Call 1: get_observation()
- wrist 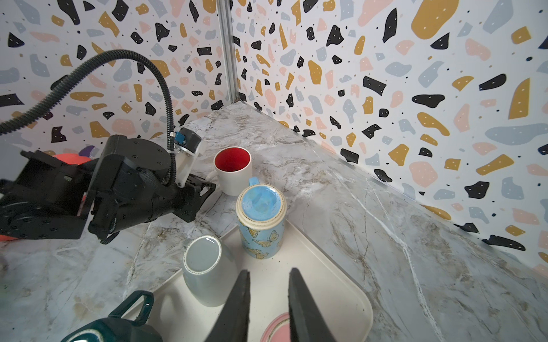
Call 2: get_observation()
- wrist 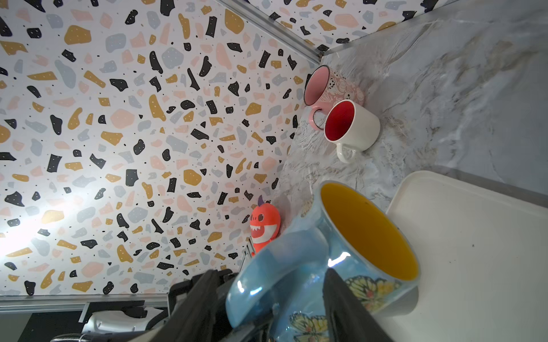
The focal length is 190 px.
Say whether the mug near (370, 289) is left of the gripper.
nope

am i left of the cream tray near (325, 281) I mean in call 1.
yep

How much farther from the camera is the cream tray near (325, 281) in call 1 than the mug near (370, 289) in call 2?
22.9 cm

